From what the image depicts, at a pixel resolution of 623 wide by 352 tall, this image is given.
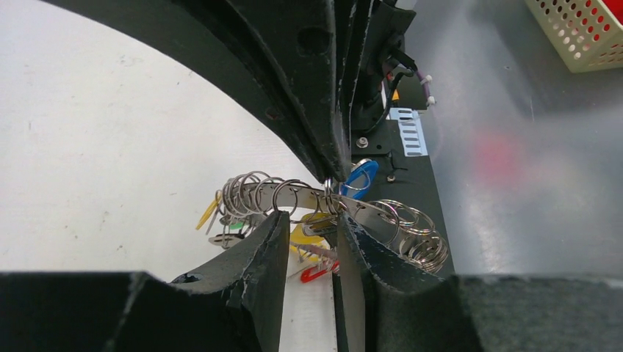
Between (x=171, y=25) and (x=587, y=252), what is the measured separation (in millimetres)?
453

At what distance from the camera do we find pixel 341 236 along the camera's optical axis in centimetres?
12.4

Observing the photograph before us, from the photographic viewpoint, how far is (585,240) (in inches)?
14.02

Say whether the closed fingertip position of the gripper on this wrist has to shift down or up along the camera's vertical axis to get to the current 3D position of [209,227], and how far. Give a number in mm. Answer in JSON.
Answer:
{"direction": "down", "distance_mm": 32}

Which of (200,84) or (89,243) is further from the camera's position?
(200,84)

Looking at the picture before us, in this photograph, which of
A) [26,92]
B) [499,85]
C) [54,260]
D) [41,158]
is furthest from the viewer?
[499,85]

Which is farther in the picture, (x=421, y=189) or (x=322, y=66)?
(x=421, y=189)

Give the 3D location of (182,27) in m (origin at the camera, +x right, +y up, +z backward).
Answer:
(-0.029, 0.033, -0.068)

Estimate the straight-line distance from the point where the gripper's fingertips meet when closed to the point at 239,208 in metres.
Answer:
0.052

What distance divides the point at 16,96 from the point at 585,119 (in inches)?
28.60

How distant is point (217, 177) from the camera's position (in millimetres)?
357

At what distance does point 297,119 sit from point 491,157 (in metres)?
0.366

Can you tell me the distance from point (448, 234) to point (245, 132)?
26.0 cm

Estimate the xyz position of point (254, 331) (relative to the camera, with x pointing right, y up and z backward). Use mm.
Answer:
(-13, -32, -67)

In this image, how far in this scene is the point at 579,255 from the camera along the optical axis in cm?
34.8

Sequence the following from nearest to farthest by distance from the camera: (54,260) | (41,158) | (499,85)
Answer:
(54,260)
(41,158)
(499,85)

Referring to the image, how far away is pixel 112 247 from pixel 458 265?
0.358 meters

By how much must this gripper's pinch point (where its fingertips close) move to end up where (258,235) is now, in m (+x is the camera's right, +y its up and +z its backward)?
(-0.018, -0.001, 0.041)

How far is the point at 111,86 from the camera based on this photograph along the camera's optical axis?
0.393 m

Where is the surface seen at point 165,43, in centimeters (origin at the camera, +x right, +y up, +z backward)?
(-3.5, 3.2, -7.4)

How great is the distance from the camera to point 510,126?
416mm

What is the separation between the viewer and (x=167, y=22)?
6.7 cm

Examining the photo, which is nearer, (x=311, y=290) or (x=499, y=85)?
(x=311, y=290)

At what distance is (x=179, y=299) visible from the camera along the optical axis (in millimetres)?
39

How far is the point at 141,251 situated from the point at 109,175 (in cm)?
9.7

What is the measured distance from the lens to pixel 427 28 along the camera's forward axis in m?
0.481

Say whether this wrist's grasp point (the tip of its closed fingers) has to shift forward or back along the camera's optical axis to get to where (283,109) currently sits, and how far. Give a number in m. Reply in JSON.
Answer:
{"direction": "back", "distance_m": 0.050}
